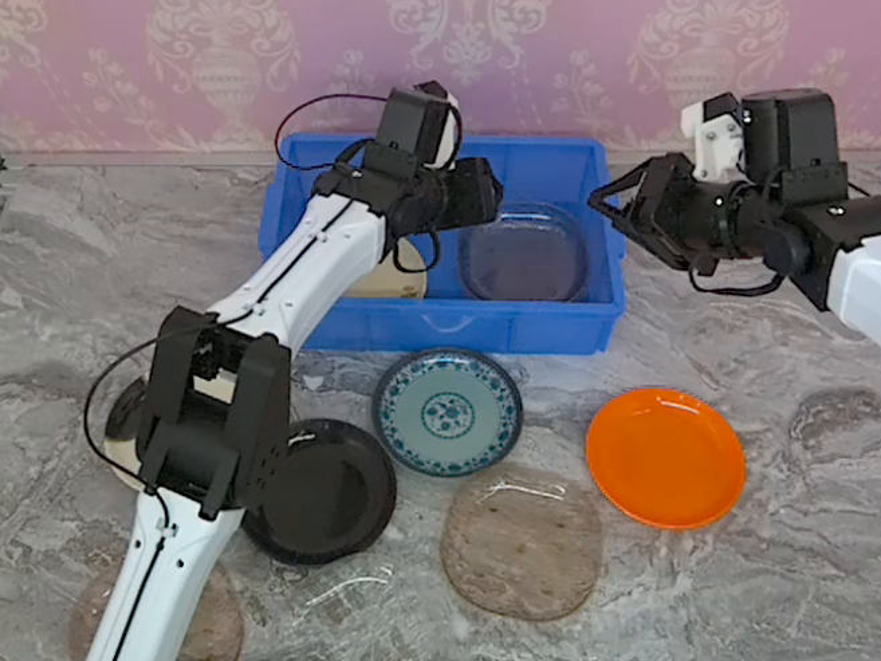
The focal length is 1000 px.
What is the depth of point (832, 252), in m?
0.642
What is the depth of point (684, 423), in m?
0.980
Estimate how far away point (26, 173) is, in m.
1.241
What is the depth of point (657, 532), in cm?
92.8
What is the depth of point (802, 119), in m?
0.703
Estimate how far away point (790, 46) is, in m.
1.147
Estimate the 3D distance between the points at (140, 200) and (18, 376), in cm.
26.4
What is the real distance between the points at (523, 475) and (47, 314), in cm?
54.7
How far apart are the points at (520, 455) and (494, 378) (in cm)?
8.7
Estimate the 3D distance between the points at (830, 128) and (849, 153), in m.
0.625
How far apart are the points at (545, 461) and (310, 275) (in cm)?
36.3
